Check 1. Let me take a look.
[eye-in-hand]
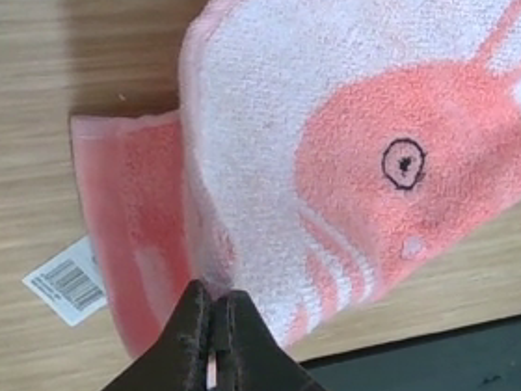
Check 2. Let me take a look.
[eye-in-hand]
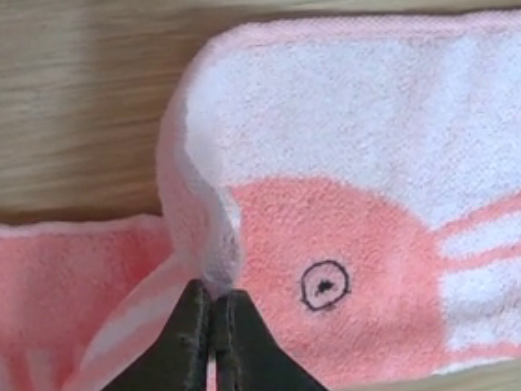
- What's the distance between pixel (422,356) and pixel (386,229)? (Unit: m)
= 0.07
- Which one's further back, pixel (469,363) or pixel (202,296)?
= pixel (469,363)
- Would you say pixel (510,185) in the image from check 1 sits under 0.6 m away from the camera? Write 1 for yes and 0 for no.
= 1
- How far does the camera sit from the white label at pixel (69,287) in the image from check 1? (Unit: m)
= 0.28
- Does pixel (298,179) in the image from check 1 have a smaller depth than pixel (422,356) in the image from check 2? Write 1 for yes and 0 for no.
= 1
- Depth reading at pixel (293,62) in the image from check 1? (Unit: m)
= 0.24
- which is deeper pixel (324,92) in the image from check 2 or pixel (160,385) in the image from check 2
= pixel (324,92) in the image from check 2
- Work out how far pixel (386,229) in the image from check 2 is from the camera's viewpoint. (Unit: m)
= 0.27
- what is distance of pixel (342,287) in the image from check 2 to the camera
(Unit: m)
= 0.28
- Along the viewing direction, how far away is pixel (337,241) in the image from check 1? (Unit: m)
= 0.28
